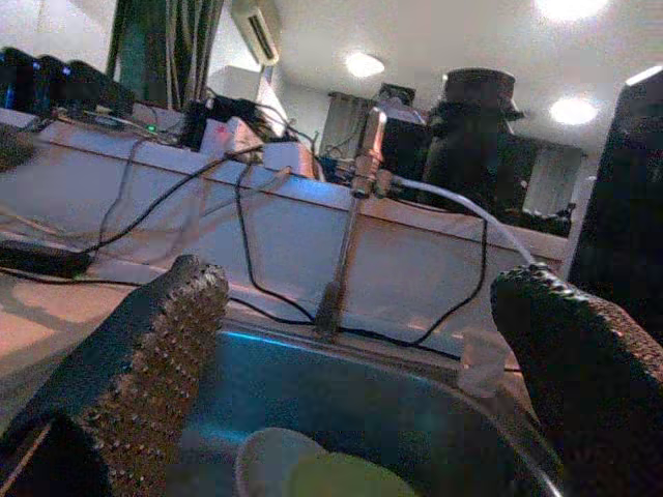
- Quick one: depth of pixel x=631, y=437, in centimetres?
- Around 6.2 cm
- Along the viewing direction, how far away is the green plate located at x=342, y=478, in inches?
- Around 20.1 in
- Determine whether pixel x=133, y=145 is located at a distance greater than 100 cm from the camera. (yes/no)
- No
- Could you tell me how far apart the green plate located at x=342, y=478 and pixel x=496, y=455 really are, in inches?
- Around 7.2 in
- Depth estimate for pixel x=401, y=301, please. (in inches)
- Around 26.3 in
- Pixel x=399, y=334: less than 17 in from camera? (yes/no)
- No
